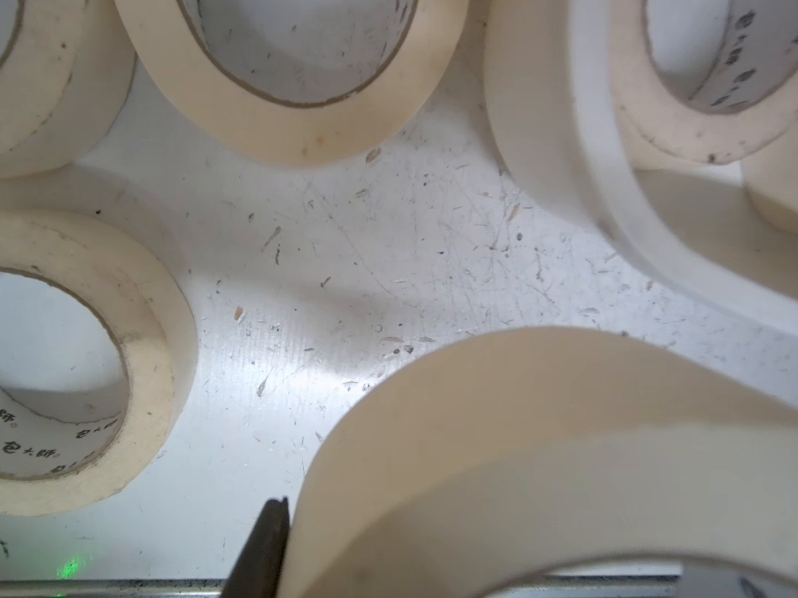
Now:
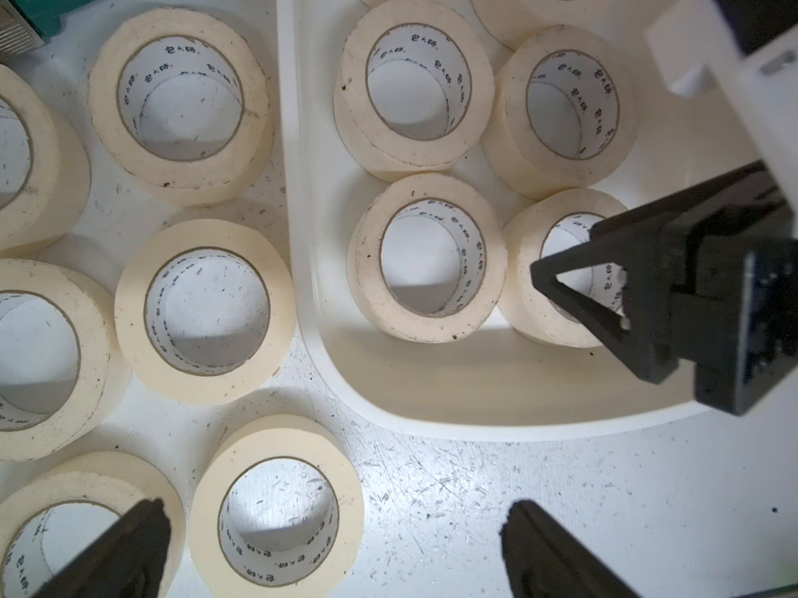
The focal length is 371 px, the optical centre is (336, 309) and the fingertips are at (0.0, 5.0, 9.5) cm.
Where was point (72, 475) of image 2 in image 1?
[12, 225]
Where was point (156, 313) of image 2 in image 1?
out of view
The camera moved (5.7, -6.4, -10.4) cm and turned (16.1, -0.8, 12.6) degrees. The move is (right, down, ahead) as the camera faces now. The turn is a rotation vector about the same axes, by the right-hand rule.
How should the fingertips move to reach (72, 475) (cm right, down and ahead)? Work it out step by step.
Match in image 1: (12, 225)
Lens distortion: small, but non-square pixels can throw off triangulation
Depth by eye ≈ 23.0 cm
Right of the camera ≈ -16.5 cm
Down from the camera ≈ 9.7 cm
From the fingertips = (right, down, depth) - fingertips = (-16.5, 9.7, 23.0) - (0.0, 5.0, 9.5) = (-16.5, 4.7, 13.5) cm
Between the fingers? no
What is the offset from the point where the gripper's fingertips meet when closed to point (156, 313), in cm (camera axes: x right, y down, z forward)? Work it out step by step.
Match in image 1: out of view, so can't triangulate
Depth by eye ≈ 25.6 cm
Right of the camera = (x - centre x) * depth / focal length = (156 - 336) * 25.6 / 371 = -12.4 cm
Down from the camera = (y - centre y) * depth / focal length = (313 - 309) * 25.6 / 371 = 0.3 cm
From the fingertips = (right, down, depth) - fingertips = (-12.4, 0.3, 25.6) - (0.0, 5.0, 9.5) = (-12.4, -4.7, 16.1) cm
Between the fingers? no
